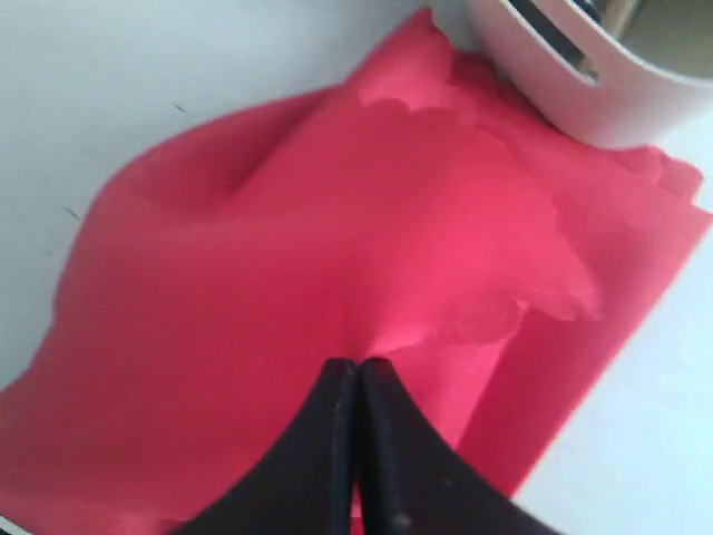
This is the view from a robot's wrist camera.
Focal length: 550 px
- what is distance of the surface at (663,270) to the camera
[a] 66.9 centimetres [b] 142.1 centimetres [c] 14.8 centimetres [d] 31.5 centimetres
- [d] 31.5 centimetres
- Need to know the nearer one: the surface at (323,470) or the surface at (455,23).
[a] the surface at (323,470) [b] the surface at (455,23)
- [a] the surface at (323,470)
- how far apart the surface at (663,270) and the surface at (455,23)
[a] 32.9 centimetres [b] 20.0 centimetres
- [b] 20.0 centimetres
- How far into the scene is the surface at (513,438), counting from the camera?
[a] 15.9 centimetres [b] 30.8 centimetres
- [b] 30.8 centimetres
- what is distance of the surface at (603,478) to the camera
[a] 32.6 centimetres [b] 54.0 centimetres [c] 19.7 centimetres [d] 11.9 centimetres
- [a] 32.6 centimetres
